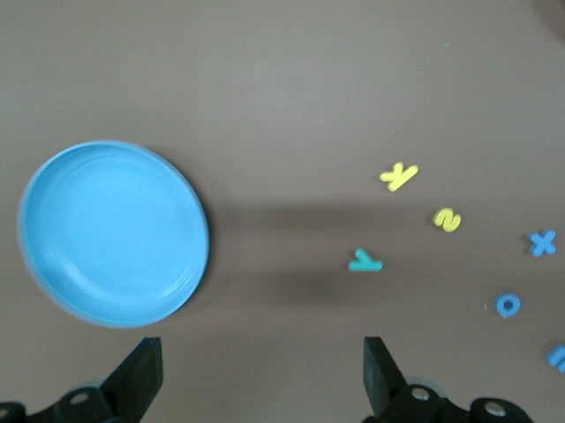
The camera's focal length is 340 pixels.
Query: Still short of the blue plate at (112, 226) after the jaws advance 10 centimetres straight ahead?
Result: yes
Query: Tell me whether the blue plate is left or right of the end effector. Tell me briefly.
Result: Confirmed: left.
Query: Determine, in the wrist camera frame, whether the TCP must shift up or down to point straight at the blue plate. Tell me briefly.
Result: Camera frame says up.
